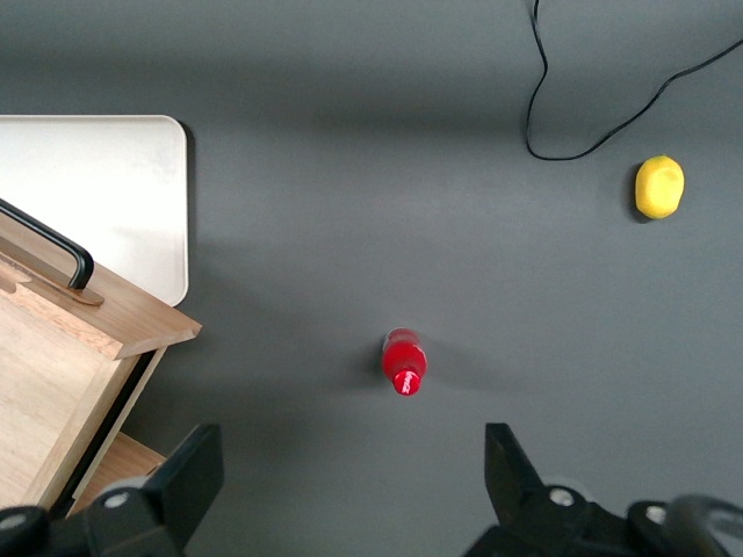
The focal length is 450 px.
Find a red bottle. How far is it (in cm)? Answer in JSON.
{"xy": [404, 362], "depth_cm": 47.3}
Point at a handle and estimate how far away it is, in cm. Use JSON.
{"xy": [81, 266], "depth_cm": 36.6}
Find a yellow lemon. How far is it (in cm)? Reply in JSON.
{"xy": [659, 187], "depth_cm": 57.9}
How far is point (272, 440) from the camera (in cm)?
64.3
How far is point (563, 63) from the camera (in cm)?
61.0
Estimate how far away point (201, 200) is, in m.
0.625
